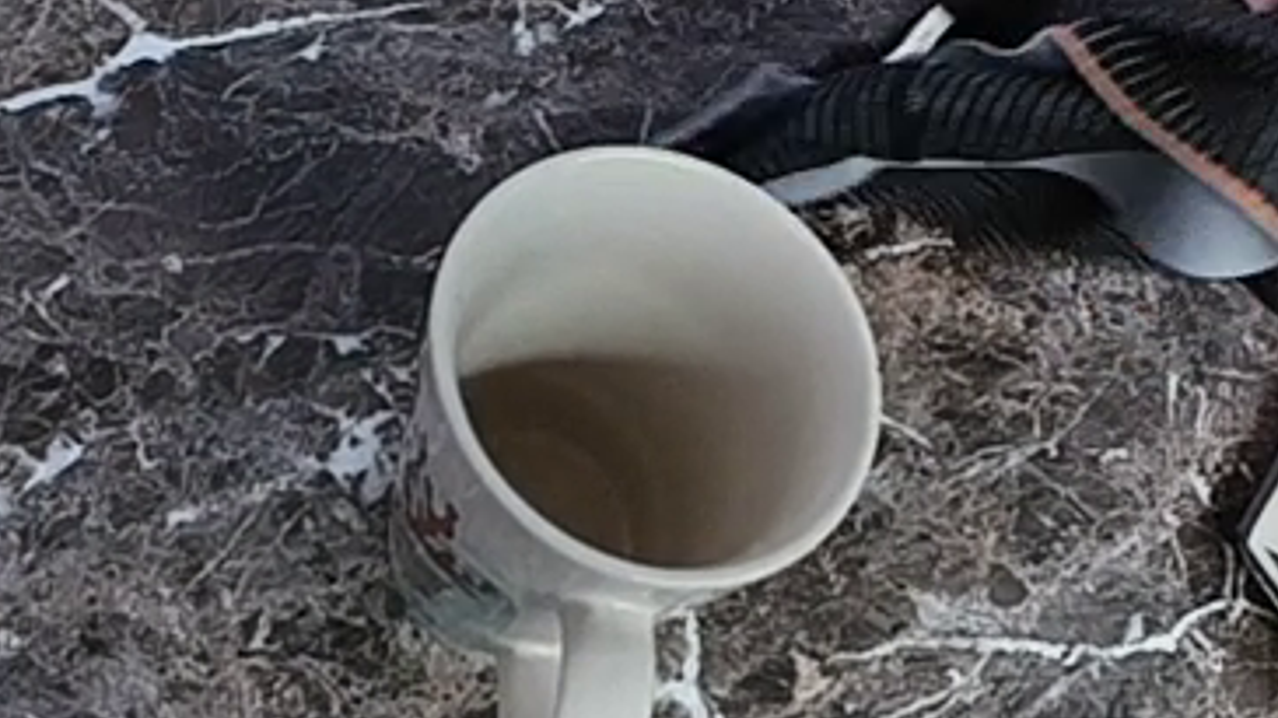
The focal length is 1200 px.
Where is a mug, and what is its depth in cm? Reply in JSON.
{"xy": [642, 429], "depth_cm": 32.3}
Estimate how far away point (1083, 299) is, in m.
0.459
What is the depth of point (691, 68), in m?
0.440
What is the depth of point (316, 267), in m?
0.365
